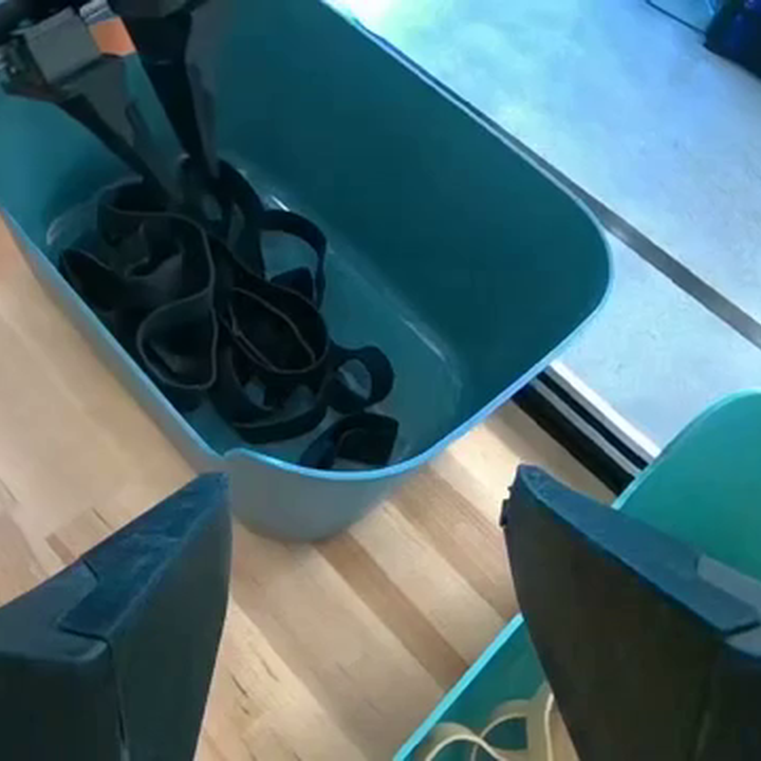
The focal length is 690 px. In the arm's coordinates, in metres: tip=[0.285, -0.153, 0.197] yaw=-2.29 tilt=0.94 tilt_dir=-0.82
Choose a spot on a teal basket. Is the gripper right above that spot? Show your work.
Teal basket: pixel (466, 256)
Spot straight below the gripper: (267, 699)
Offset right in the picture ≈ 0.088 m
Offset up in the picture ≈ 0.200 m
Picture right, in the arm's axes = (cos(yaw), sin(yaw)) = (cos(-2.29), sin(-2.29)) = (-0.659, -0.752)
Picture up, in the arm's axes = (-sin(yaw), cos(yaw)) = (0.752, -0.659)
Move = offset right × picture right + offset up × picture up = 0.088 × (-0.659, -0.752) + 0.200 × (0.752, -0.659) = (0.092, -0.198) m
New position = tip + move = (0.285, -0.153) + (0.092, -0.198) = (0.377, -0.351) m
Distance to move = √(0.092² + (-0.198)²) = 0.218 m
Lined up (within 0.02 m)? 0.218 ≥ 0.02, so no
